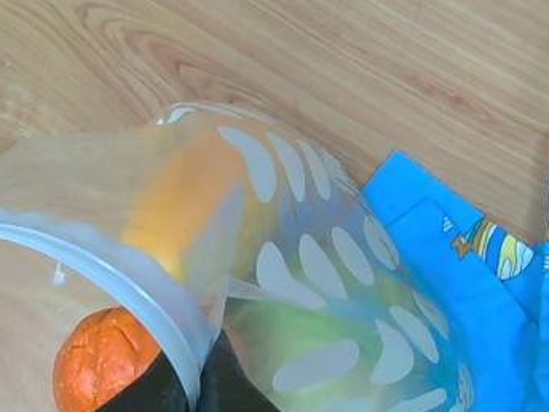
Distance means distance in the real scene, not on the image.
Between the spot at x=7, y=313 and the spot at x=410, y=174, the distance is 25.6 centimetres.
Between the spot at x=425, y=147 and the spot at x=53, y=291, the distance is 23.7 centimetres.
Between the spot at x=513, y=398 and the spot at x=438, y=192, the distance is 12.0 centimetres.
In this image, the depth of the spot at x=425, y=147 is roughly 36.9 centimetres.
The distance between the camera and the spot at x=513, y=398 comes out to 33.5 centimetres.
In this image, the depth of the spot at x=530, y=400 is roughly 33.1 centimetres.
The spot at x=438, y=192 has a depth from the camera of 36.2 centimetres.
